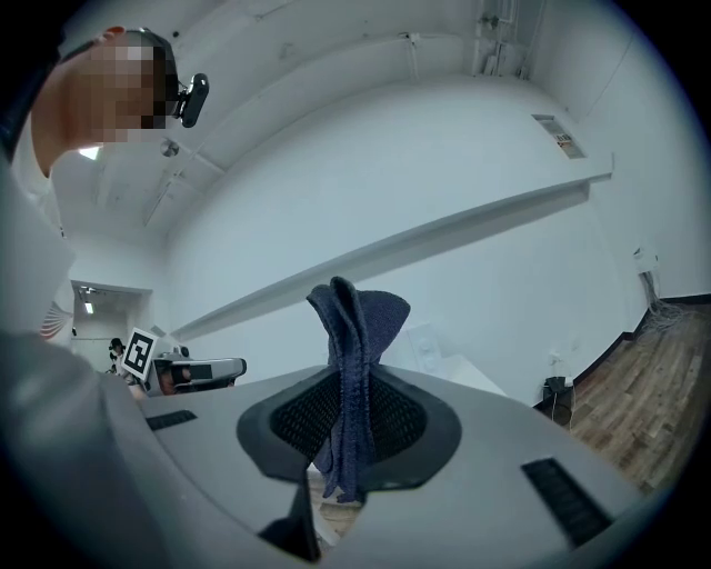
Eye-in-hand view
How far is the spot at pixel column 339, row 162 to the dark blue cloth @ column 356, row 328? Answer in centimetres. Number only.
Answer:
131.4
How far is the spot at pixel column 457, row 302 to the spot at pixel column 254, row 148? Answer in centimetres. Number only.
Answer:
240.1
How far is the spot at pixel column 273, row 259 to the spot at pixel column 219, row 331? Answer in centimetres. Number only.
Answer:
110.6
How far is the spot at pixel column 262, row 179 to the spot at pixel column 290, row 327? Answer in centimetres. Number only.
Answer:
130.9
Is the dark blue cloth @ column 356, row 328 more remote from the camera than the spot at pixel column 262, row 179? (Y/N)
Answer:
N
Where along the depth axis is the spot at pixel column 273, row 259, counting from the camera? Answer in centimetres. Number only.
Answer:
110.1
